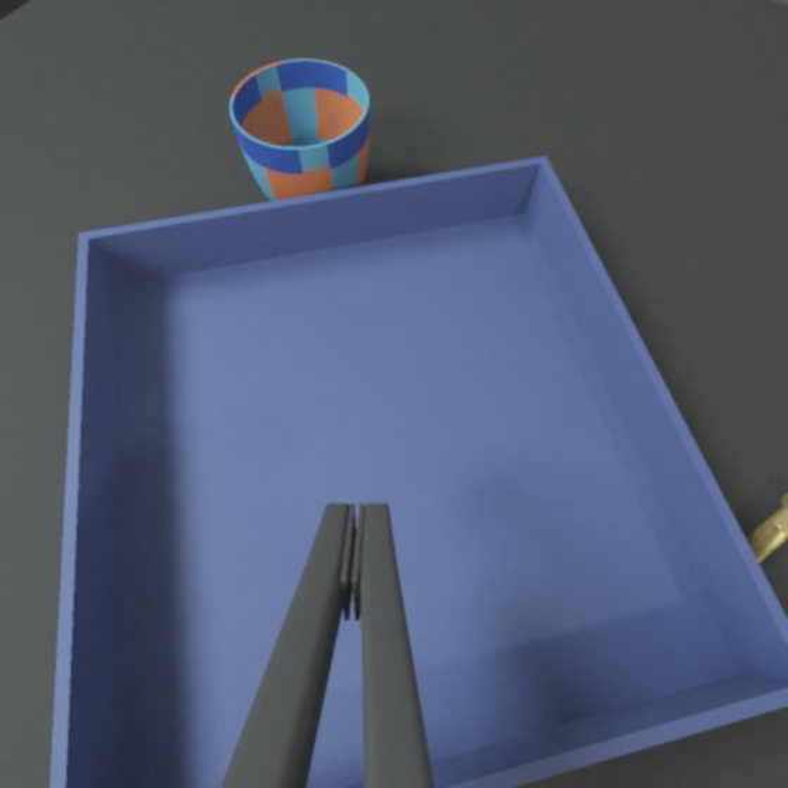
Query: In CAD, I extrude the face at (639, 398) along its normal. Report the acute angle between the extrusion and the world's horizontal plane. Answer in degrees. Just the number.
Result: 0
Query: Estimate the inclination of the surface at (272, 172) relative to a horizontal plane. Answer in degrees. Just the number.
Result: 87
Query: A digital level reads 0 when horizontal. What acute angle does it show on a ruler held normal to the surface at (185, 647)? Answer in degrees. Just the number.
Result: 90
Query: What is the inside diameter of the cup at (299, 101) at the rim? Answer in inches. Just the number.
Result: 2
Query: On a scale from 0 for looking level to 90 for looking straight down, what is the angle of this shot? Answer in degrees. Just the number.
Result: 64
